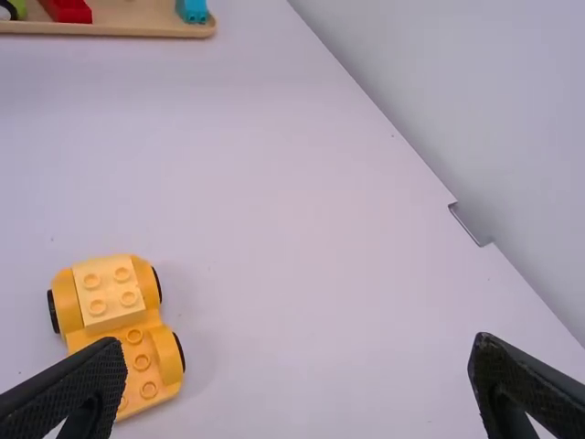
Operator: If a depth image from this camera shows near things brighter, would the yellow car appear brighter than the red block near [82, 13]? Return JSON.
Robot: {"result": "yes"}
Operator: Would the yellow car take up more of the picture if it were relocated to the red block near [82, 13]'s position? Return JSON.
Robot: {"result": "no"}
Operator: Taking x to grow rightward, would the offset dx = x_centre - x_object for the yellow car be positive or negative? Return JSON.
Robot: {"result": "positive"}
